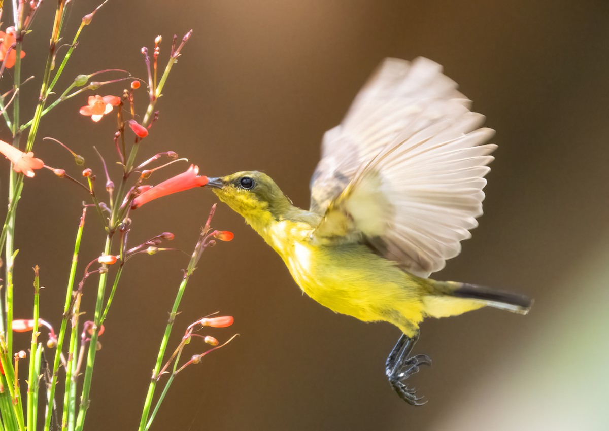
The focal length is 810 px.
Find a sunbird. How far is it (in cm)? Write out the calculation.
Location: (385, 209)
Opposite edges: (393, 386), (414, 60)
Span in pixels = sqrt((414 - 393)^2 + (386 - 60)^2) = 327 px
Actual span ≈ 9.3 cm
Distance from the camera = focal length * actual span / span in pixels = 810 * 9.3 / 327 = 23.0 cm
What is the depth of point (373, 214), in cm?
22.3
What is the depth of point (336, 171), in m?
0.272
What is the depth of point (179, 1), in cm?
31.9
